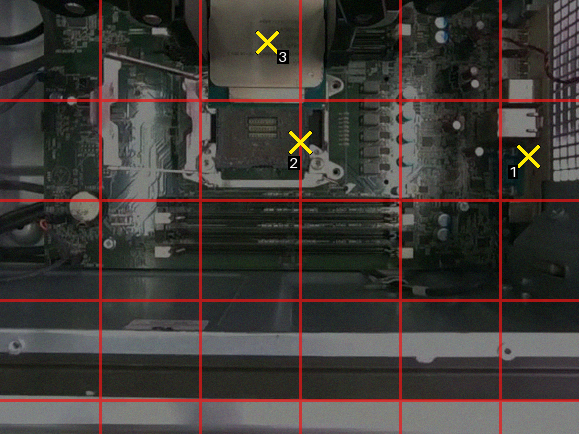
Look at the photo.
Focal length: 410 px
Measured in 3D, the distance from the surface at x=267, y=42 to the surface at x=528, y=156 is 7.3 inches.
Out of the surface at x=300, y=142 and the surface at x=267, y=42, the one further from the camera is the surface at x=300, y=142.
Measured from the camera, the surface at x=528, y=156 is 9.6 inches away.
